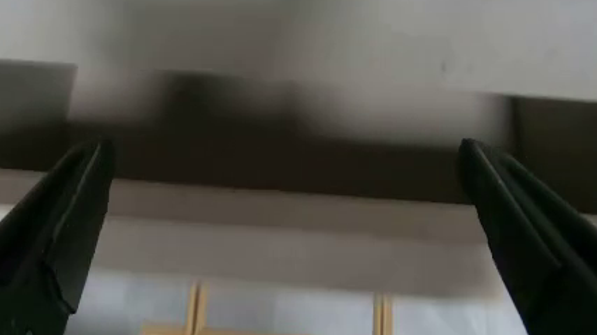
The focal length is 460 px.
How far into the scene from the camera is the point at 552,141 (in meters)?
0.313

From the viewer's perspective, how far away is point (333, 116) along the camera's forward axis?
32.7 centimetres

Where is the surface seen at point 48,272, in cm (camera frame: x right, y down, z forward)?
(-4.6, 2.0, 8.1)

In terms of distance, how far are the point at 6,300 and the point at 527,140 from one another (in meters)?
0.327

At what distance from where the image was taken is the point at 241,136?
1.038 feet

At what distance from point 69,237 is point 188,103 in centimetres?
23.9

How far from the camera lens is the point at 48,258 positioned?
7.9 cm

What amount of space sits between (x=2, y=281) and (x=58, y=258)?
0.011 m

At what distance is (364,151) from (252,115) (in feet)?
0.268

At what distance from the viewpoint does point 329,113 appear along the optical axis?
1.074 feet

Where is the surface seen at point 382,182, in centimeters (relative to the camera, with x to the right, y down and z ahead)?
(5.6, 1.0, 31.9)

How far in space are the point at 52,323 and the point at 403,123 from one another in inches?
11.14

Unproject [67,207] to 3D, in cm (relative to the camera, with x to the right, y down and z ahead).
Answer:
(-4.7, 0.8, 8.9)

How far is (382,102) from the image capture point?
334 mm

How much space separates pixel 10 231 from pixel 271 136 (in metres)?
0.244

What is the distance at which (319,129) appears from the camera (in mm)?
323

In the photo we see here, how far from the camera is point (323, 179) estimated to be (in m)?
0.314

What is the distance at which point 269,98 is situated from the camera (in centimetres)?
32.5
